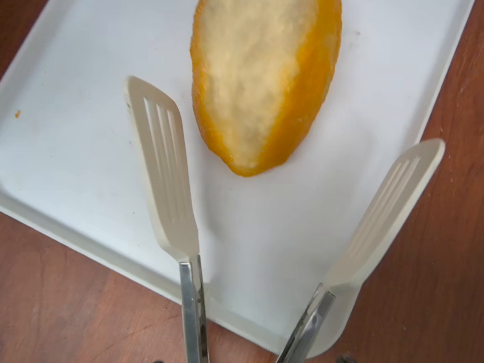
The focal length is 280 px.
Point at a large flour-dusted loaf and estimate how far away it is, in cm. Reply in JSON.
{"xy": [267, 19], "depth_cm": 15.1}
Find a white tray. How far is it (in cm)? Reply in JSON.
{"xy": [49, 159], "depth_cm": 19.0}
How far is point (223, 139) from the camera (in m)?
0.160
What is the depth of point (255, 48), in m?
0.152
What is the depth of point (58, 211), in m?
0.185
